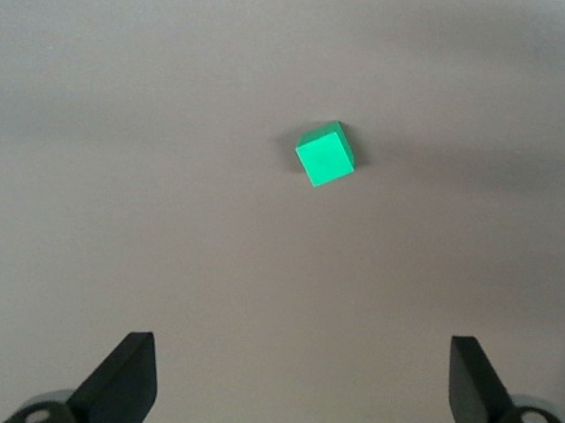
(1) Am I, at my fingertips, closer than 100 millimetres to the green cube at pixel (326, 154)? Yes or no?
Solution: no
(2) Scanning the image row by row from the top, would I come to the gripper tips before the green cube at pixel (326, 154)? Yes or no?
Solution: no
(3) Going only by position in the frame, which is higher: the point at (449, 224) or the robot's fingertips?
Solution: the point at (449, 224)
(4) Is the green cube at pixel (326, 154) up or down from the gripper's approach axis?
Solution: up
